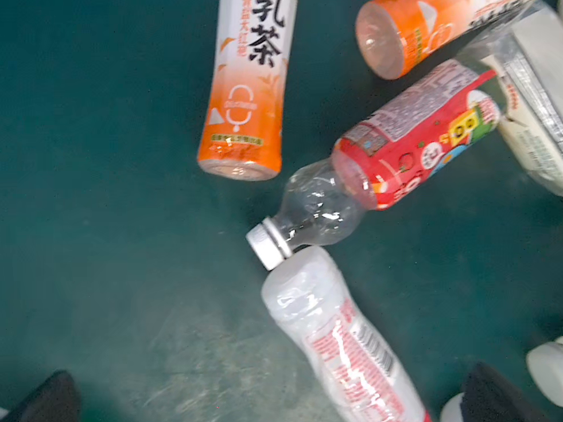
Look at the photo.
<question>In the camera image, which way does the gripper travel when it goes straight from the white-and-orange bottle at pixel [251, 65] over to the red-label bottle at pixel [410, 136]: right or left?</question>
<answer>right</answer>
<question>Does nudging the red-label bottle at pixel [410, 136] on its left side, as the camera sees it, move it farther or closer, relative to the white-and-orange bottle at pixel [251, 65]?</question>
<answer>farther</answer>
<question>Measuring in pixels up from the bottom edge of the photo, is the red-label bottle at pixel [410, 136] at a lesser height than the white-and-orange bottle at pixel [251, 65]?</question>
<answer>yes</answer>
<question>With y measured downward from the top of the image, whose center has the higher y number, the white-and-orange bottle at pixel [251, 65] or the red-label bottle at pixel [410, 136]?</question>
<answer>the red-label bottle</answer>
